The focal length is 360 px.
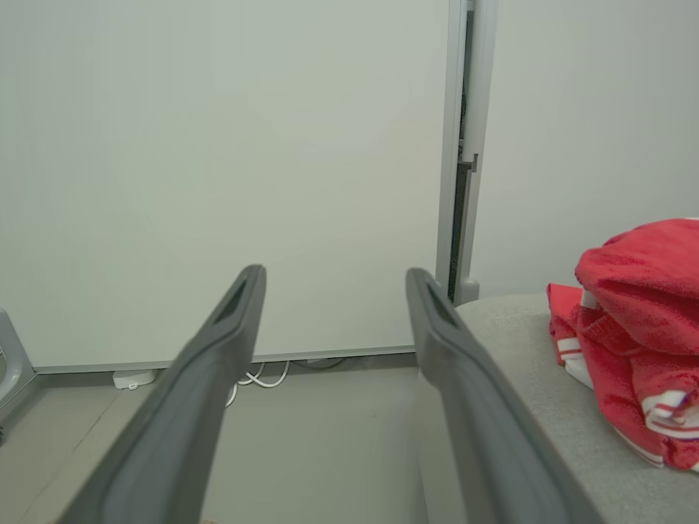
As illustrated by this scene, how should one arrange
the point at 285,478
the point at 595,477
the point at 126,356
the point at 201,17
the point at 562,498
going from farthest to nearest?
the point at 126,356 → the point at 285,478 → the point at 201,17 → the point at 595,477 → the point at 562,498

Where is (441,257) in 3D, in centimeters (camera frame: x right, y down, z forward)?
(19.1, -0.8, 75.2)

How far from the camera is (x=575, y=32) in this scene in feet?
1.93

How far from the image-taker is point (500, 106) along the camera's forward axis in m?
0.64

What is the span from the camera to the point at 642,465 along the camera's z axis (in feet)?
0.79

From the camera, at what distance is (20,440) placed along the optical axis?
70.2 cm

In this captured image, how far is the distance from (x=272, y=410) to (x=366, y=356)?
0.27 metres

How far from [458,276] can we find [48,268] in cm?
86.3

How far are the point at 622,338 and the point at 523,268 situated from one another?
0.53 metres

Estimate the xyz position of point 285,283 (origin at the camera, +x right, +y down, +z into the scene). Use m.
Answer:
(-0.137, 0.045, 0.751)

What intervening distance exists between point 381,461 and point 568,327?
468mm

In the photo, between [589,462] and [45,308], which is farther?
[45,308]

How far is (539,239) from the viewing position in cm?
74.6

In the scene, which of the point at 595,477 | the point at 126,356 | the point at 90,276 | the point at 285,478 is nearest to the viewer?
the point at 595,477

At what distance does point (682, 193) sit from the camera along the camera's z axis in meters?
0.71

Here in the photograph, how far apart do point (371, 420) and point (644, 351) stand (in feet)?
1.91

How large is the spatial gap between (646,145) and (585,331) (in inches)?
23.50

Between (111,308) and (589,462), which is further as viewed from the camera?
(111,308)

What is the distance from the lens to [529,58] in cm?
60.4

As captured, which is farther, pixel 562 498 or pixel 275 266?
pixel 275 266

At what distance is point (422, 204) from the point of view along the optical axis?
70.1 centimetres

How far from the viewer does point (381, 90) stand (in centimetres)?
61.4

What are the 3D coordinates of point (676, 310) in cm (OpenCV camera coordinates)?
(20.5, 3.0, 22.2)
